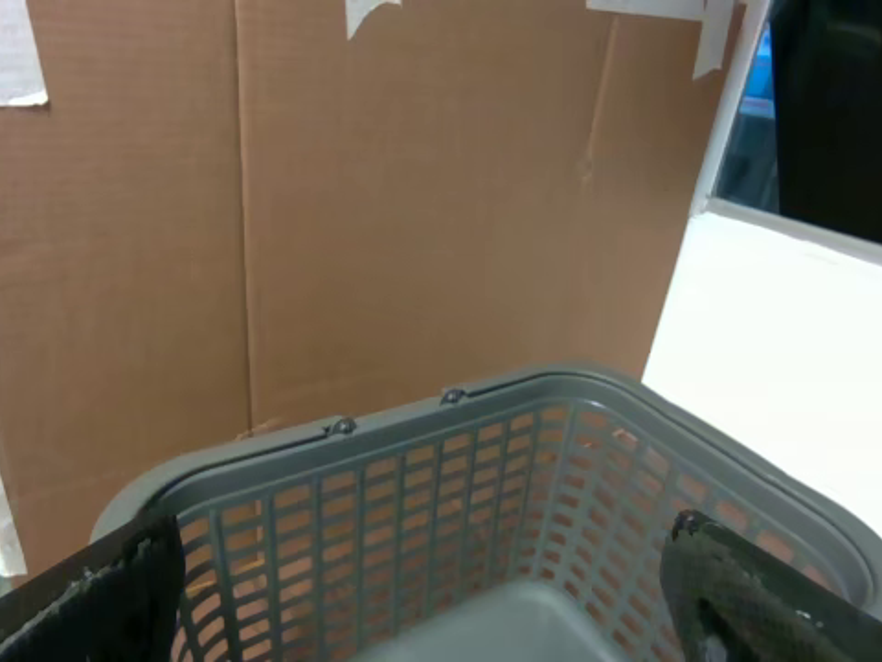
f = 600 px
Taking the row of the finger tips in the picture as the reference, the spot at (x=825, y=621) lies below it.
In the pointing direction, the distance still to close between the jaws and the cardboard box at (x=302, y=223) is 402 mm.
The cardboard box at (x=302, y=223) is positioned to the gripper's left.
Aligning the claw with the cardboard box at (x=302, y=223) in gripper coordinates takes 95 mm to the left and 62 mm down.
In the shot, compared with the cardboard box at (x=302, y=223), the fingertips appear lower.
